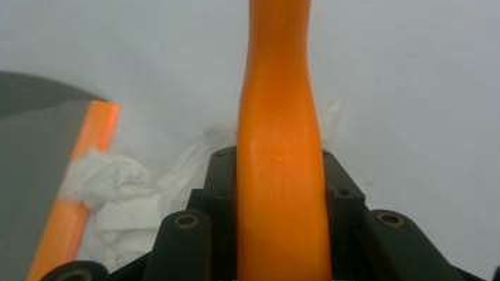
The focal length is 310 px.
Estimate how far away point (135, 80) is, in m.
0.20
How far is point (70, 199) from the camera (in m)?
0.16
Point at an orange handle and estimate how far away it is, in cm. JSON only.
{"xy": [285, 276], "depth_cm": 7.1}
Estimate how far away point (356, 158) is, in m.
0.16
